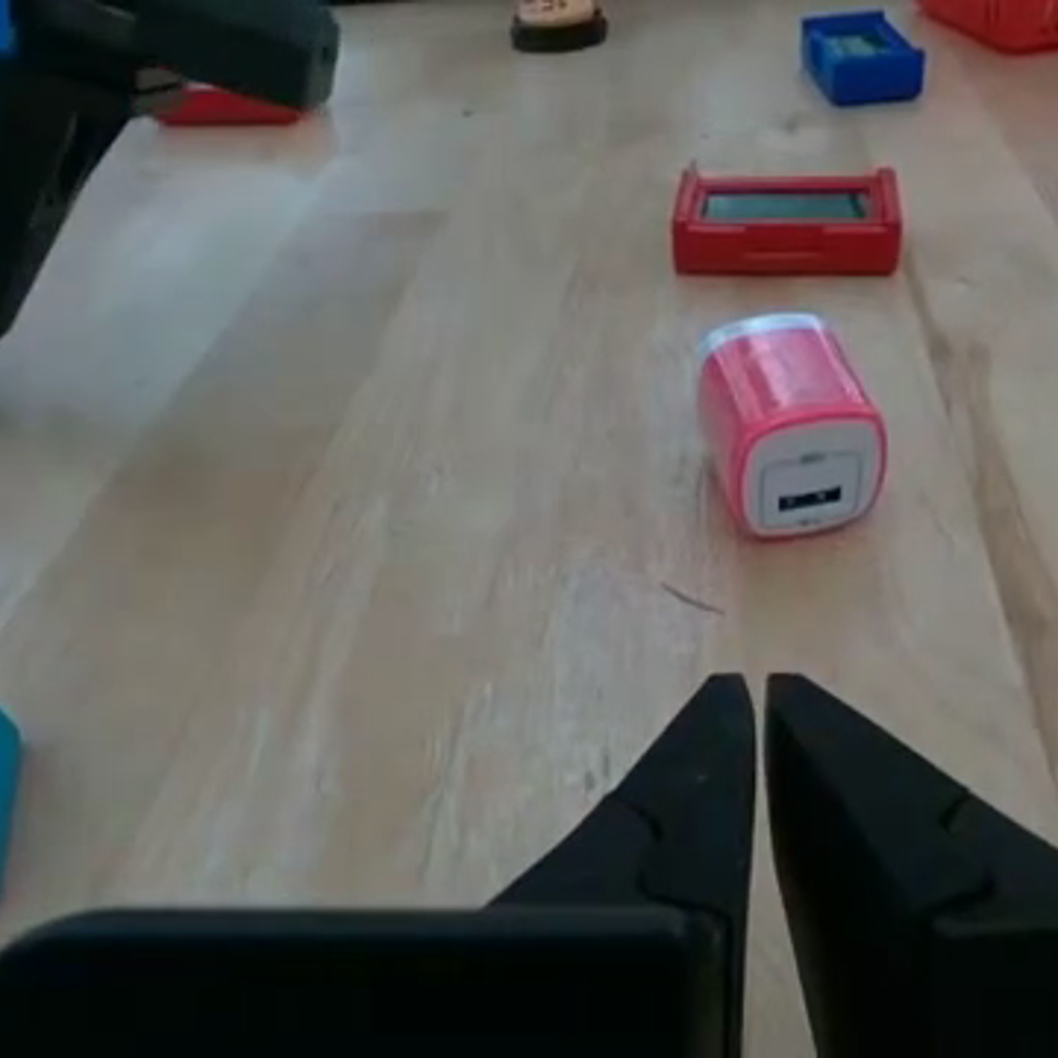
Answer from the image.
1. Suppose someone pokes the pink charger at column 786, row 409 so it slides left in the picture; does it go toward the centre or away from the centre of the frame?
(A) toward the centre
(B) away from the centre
A
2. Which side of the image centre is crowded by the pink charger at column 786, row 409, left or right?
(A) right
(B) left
A
